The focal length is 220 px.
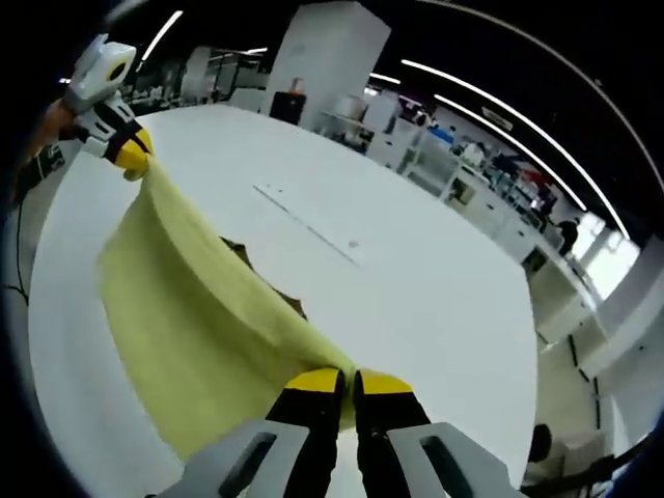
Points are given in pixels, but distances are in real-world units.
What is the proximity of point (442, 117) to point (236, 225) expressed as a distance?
6.133 m

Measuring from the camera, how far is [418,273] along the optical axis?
0.373 metres

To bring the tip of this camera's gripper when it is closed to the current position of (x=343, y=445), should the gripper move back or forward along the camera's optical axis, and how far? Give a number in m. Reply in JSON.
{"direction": "forward", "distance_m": 0.030}

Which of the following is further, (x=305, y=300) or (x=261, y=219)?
(x=261, y=219)

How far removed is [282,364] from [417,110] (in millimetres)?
5423

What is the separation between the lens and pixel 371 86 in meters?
4.106

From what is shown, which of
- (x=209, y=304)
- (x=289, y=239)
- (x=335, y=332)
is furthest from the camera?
(x=289, y=239)

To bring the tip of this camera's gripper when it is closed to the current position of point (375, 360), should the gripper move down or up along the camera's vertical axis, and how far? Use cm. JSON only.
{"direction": "down", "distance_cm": 5.2}

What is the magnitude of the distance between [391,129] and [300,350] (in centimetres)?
249.7

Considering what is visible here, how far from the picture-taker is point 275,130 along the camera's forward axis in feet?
2.602

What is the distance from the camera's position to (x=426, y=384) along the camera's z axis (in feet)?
0.750

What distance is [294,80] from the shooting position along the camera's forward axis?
6.353 ft

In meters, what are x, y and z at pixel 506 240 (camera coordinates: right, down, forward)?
(1.579, -0.260, 1.702)

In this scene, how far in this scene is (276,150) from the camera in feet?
1.968

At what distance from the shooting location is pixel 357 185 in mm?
565

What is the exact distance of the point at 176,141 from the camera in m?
0.499

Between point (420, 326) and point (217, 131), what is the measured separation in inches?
36.89

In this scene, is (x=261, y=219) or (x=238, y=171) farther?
(x=238, y=171)

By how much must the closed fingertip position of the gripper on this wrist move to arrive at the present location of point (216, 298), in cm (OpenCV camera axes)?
(-10.7, -3.2, 1.7)

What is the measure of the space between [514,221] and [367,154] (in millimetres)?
1656

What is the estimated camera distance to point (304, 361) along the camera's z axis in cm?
12.3

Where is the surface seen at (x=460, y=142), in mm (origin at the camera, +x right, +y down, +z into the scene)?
(2943, -3151, 4365)

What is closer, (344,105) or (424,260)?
(424,260)

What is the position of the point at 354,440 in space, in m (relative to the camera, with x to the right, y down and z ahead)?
(0.010, 0.167, 0.164)

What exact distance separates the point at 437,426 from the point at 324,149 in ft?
2.765

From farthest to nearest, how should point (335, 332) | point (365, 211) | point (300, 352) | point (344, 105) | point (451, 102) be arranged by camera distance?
point (451, 102)
point (344, 105)
point (365, 211)
point (335, 332)
point (300, 352)

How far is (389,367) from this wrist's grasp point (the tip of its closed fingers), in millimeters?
130
